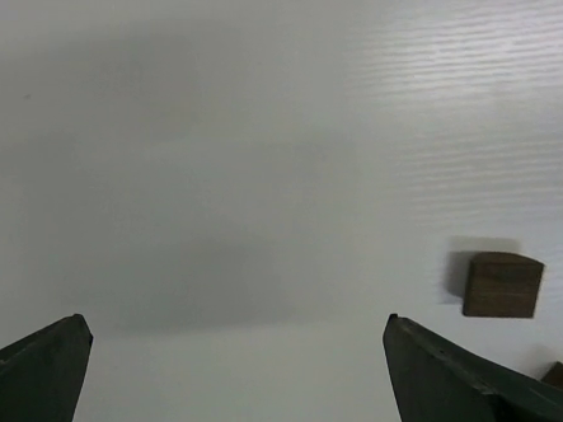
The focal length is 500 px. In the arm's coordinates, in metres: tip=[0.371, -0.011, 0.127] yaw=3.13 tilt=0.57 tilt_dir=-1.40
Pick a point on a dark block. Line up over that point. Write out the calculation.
Dark block: at (503, 280)
Going straight down, the gripper lands at: (269, 231)
Gap right in the picture: about 0.116 m
Gap up in the picture: about -0.019 m
Picture right, in the arm's axes = (cos(yaw), sin(yaw)) = (cos(3.13), sin(3.13)) = (-1.000, 0.012)
Picture up, in the arm's axes = (-sin(yaw), cos(yaw)) = (-0.012, -1.000)
Move = gap right * picture right + gap up * picture up = 0.116 * (-1.000, 0.012) + (-0.019) * (-0.012, -1.000) = (-0.116, 0.020) m
New position = tip + move = (0.371, -0.011) + (-0.116, 0.020) = (0.255, 0.009) m
Distance to move = sqrt((-0.116)^2 + 0.020^2) = 0.118 m
Already lined up (within 0.02 m)? 0.118 >= 0.02, so no
